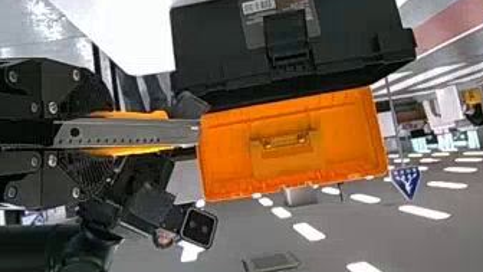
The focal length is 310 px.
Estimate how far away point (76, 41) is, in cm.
221.5
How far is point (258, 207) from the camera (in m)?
7.887
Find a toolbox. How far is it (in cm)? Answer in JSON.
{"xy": [352, 30], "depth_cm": 44.5}
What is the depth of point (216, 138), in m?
0.667
